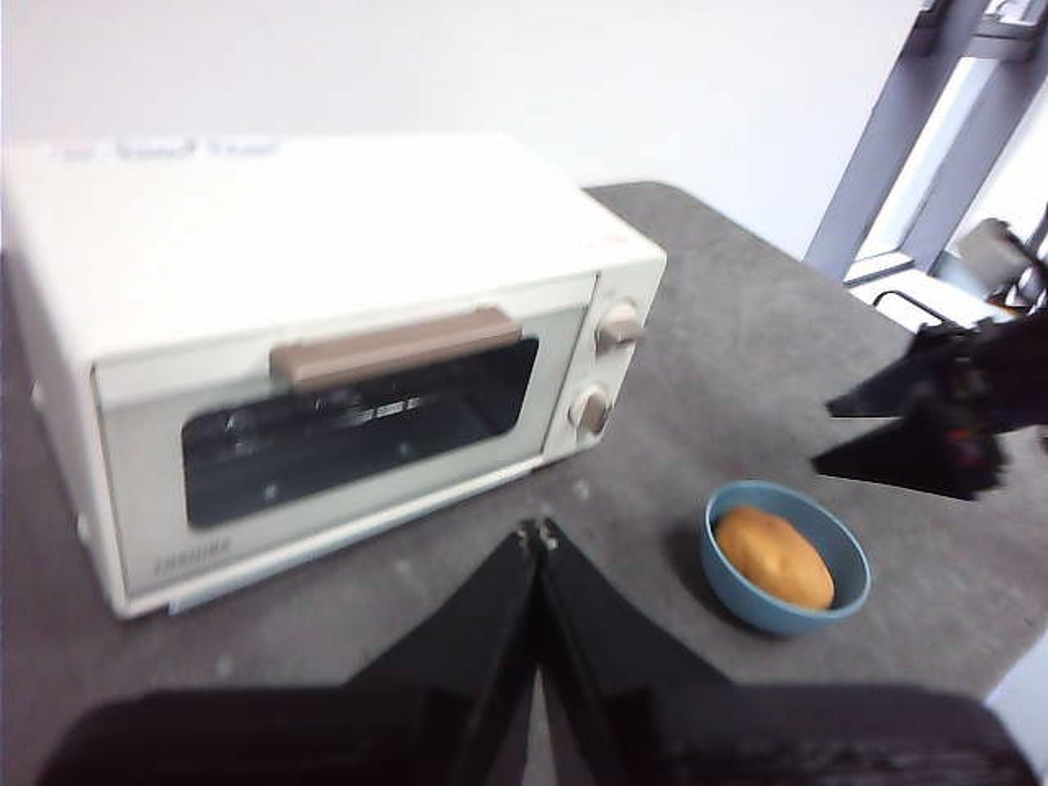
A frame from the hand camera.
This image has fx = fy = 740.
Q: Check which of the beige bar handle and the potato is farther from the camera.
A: The potato.
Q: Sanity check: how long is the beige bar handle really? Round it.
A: 5 inches.
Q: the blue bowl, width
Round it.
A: 5 inches.
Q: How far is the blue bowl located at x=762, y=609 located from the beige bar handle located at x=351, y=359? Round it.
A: 13 inches.
